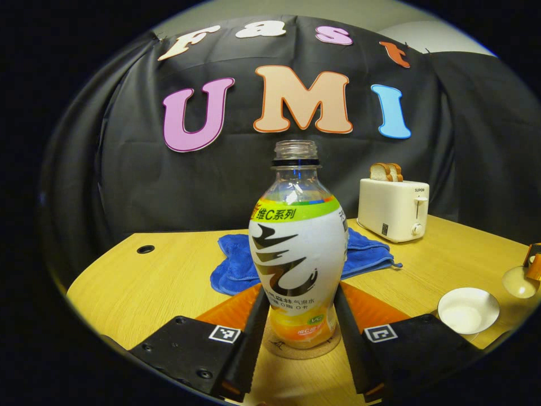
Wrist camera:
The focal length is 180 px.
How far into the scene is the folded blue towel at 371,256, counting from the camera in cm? 26.8 centimeters.
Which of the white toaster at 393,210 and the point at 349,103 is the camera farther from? The point at 349,103.
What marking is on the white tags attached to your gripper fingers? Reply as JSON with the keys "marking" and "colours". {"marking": "square, blocky code-like pattern", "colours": ["black", "white"]}
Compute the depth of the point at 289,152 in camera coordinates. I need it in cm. 9.2 centimeters.
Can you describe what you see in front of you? I see a wooden table with a plastic drink bottle standing between my gripper fingers, and a blue cloth lying behind it. A cream-coloured toaster with bread in its slots and a small white dish are to the right. Behind the table hangs a dark cloth with large colourful letters on it.
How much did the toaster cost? I can't tell the toaster's price from this photo.
